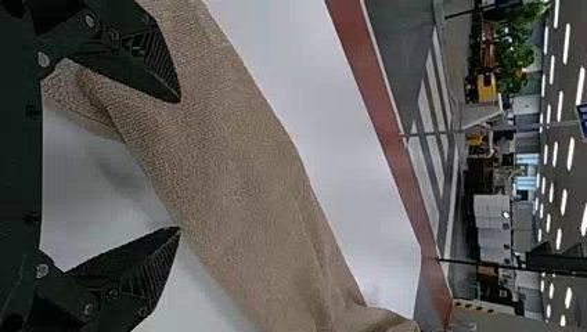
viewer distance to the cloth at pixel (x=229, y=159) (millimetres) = 240
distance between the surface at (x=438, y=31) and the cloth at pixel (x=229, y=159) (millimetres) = 6726
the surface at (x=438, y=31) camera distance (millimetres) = 5756
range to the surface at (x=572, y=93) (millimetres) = 7687
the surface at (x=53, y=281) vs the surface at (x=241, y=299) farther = surface at (x=241, y=299)
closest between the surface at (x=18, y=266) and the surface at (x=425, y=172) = surface at (x=18, y=266)
